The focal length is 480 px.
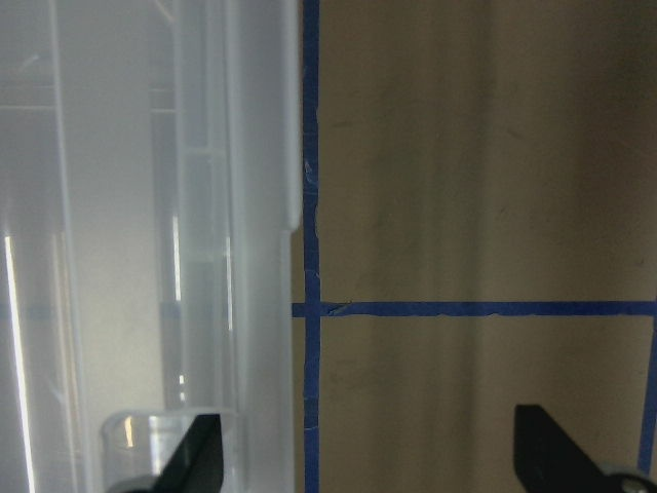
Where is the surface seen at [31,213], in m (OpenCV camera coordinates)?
(-0.177, -0.020, 0.281)

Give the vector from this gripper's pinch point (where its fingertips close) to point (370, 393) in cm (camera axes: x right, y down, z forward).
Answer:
(1.5, 4.3, 16.7)

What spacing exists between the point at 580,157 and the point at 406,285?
13.9 cm

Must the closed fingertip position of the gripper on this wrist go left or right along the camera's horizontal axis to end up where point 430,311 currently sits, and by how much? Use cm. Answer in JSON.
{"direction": "right", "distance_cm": 5.5}

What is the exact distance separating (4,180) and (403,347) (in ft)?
0.88

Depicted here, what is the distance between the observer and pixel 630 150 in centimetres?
30.7

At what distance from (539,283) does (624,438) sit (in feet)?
0.43

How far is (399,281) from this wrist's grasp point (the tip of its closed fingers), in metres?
0.16

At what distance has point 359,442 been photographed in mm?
332

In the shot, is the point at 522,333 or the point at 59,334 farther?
the point at 522,333

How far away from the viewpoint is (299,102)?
297 millimetres

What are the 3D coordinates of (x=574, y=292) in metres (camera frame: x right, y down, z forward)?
(0.163, 0.031, 0.320)

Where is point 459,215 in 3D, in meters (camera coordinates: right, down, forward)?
(0.084, -0.020, 0.311)

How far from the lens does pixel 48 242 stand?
285mm

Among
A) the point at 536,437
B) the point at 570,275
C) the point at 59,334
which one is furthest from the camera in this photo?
the point at 570,275

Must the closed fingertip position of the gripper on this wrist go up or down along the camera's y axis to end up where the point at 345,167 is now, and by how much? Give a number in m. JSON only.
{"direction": "up", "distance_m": 0.108}

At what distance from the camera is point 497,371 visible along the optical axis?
12.87 inches

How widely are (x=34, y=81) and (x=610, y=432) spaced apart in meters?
0.43

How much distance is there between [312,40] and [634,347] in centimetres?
29.6

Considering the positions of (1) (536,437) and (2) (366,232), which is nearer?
(1) (536,437)

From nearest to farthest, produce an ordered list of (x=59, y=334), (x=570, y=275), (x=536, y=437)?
(x=536, y=437), (x=59, y=334), (x=570, y=275)

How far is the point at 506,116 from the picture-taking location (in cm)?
30.2

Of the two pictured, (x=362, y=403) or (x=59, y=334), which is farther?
(x=362, y=403)

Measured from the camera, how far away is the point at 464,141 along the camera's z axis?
304 mm

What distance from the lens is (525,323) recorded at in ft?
1.06

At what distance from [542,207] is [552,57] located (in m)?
0.09

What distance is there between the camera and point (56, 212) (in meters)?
0.28
